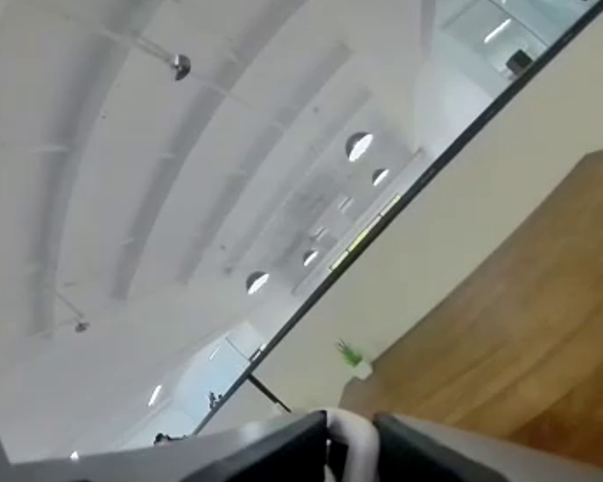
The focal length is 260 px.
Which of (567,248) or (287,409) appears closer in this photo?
(567,248)

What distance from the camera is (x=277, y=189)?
493.7 cm

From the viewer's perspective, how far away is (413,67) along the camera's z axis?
3279 millimetres

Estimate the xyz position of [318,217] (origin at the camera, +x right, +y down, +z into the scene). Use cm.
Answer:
(38.4, -53.5, 596.3)

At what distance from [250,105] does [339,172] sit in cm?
235.8

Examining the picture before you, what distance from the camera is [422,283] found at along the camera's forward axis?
663mm

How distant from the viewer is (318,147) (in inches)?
190.62

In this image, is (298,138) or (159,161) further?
(298,138)

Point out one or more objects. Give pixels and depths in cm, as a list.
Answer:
- plant [352,357]: 68.9 cm

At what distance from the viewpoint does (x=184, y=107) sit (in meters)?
3.22

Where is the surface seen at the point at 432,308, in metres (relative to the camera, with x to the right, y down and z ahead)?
(0.362, 0.183, 0.655)

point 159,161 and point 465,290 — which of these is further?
point 159,161

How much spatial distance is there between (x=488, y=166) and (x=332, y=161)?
481.2cm

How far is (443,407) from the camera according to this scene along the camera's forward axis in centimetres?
30.3

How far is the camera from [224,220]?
4725 mm

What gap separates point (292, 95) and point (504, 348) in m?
4.35

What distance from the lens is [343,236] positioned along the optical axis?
6084 mm

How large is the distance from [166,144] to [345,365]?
3.69 meters
